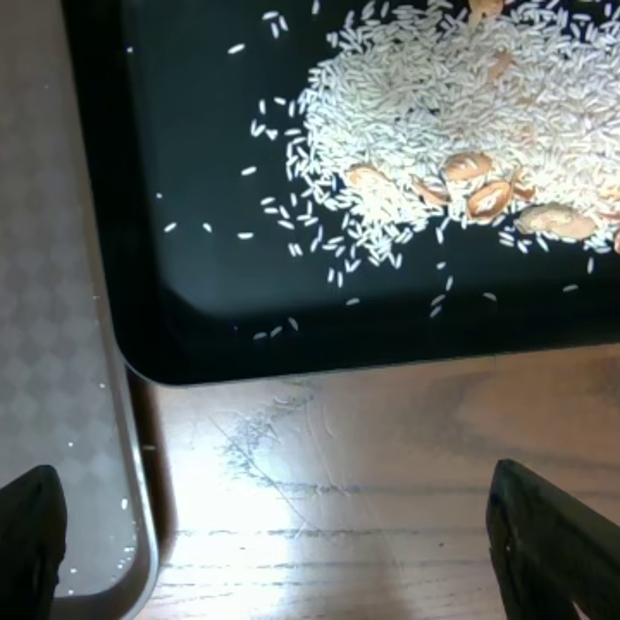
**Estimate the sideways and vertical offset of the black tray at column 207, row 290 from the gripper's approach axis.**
0.028 metres to the left; 0.029 metres down.

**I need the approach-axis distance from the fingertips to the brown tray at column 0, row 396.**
0.160 metres.

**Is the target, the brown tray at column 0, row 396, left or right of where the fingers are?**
Left.

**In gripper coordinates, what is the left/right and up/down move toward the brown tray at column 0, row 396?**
0.132 metres to the left; 0.084 metres down.

